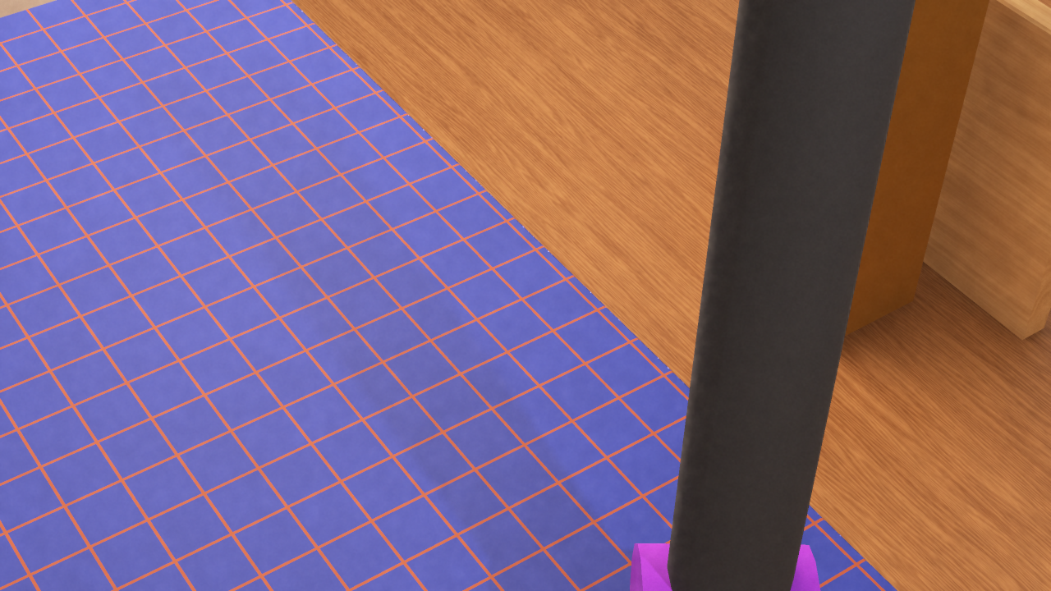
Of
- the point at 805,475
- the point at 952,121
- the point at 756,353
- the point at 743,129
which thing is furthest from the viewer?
the point at 952,121

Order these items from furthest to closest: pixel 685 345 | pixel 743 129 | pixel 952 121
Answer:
1. pixel 685 345
2. pixel 952 121
3. pixel 743 129

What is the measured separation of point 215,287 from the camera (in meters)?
1.265

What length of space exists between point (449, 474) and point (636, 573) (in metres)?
0.267

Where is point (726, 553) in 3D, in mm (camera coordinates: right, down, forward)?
(98, 126, 806)

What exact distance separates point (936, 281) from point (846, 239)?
6.692 feet

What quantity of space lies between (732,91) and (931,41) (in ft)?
5.355

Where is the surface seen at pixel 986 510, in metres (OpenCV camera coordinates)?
(0.644, 0.300, 2.303)

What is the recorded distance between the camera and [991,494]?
2.324 meters

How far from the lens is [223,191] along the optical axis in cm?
134.9

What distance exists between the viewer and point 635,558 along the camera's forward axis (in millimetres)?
904

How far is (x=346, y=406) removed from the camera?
1.178 meters

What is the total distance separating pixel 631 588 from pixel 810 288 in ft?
0.962

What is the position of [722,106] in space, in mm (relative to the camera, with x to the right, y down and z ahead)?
(356, -342, 2976)

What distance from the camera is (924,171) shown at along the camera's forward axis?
2391 millimetres

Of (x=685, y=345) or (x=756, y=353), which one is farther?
(x=685, y=345)

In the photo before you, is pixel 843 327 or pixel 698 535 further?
pixel 698 535

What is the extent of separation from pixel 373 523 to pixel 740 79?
54.8 centimetres

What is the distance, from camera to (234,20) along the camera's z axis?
1.529 m

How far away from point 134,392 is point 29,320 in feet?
0.381

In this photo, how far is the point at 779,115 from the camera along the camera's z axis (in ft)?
2.083

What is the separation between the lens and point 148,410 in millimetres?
1171

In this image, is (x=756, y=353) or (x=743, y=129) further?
(x=756, y=353)
